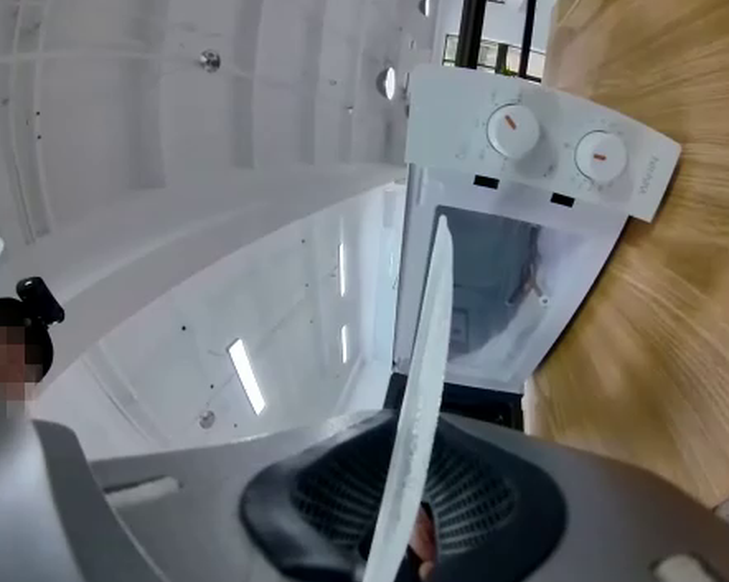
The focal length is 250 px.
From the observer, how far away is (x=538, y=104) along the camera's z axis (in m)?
0.121

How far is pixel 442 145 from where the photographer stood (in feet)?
0.564

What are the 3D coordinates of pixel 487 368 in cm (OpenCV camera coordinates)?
(21.2, 13.9, 39.0)

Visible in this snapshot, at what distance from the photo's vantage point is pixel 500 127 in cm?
13.9

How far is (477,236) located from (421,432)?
1.551 feet

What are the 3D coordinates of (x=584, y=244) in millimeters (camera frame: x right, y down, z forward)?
(232, -50, 198)

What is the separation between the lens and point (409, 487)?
8.4 centimetres

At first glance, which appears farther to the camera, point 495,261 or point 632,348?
point 495,261

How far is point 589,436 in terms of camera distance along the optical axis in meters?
0.180

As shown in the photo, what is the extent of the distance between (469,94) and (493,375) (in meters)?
0.401

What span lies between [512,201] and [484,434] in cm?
21.4

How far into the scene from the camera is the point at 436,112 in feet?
0.511

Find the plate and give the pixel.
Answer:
(421,347)

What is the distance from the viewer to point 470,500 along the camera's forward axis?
0.068 meters

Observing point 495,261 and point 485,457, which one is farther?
point 495,261

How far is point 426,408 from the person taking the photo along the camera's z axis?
94mm

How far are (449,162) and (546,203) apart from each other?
0.108 metres

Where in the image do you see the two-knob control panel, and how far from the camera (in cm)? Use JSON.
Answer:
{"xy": [551, 152], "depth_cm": 13.9}
